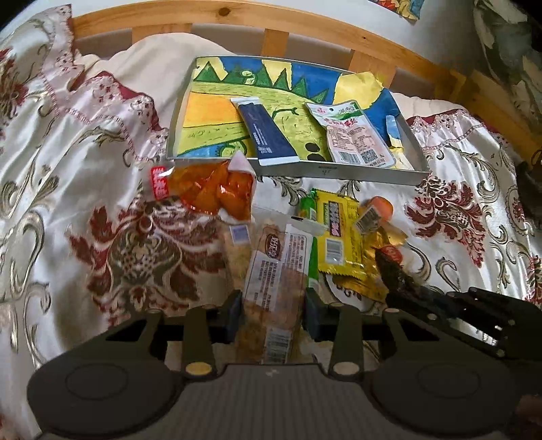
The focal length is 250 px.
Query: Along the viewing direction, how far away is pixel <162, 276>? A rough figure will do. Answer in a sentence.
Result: The z-distance from the camera to pixel <162, 276> is 18 centimetres.
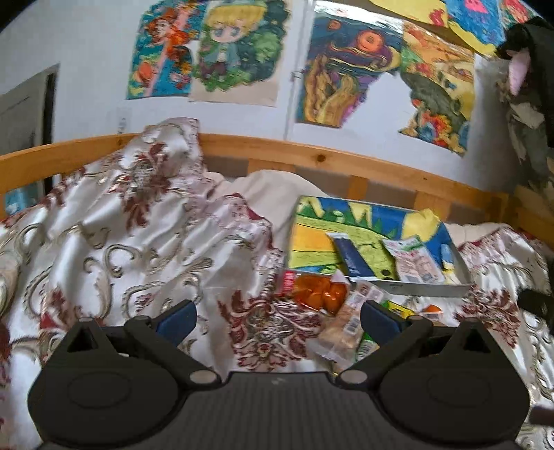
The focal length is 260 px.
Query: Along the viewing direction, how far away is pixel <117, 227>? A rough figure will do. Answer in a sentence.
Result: The z-distance from the camera to pixel <117, 227> is 29 centimetres.
